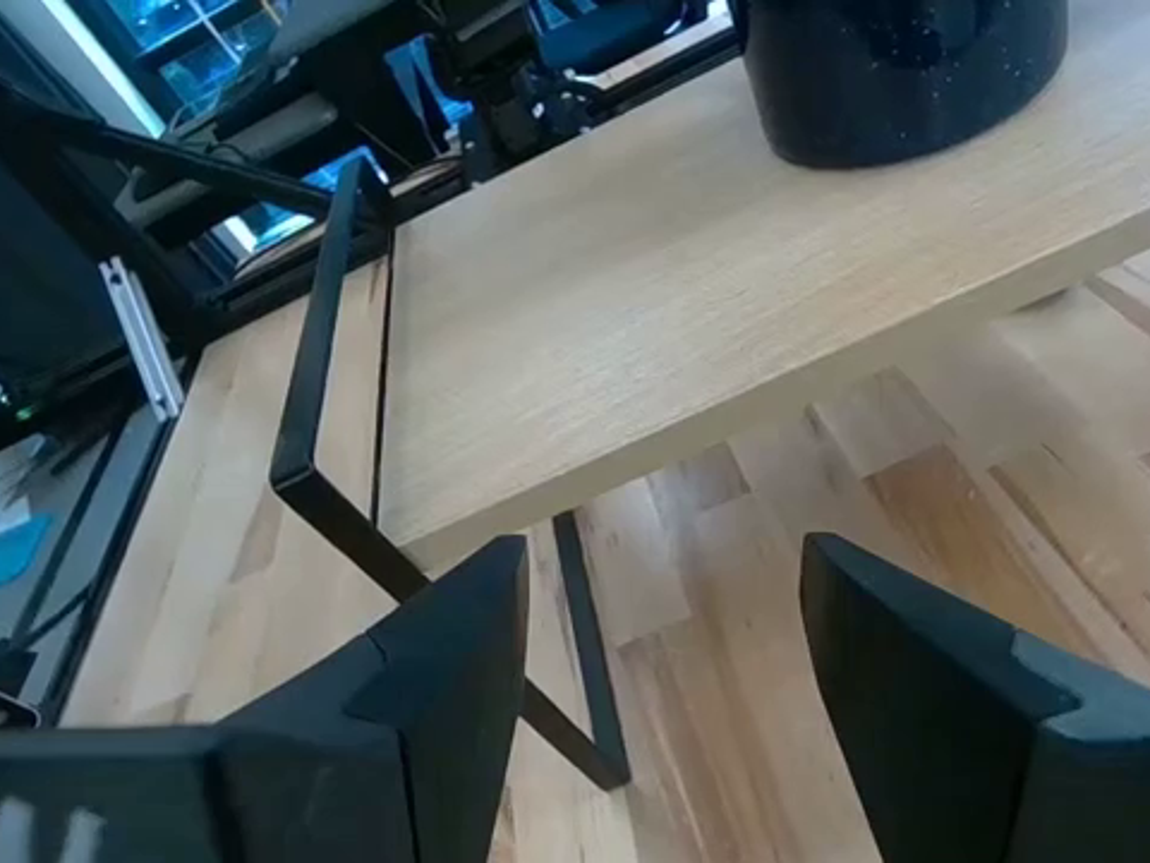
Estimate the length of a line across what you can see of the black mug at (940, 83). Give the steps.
Physical size: about 8.1 cm
Edge pixels: (751, 83), (1045, 83)
Apparent size = 1045 - 751 = 294 px
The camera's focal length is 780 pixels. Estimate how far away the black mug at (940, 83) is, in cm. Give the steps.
Depth = focal length * physical size / apparent size = 780 * 8.1 / 294 = 21.5 cm
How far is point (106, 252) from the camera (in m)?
0.68
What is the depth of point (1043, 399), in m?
0.33
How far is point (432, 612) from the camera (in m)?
0.08
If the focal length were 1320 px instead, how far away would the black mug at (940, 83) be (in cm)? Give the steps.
Depth = focal length * physical size / apparent size = 1320 * 8.1 / 294 = 36.4 cm
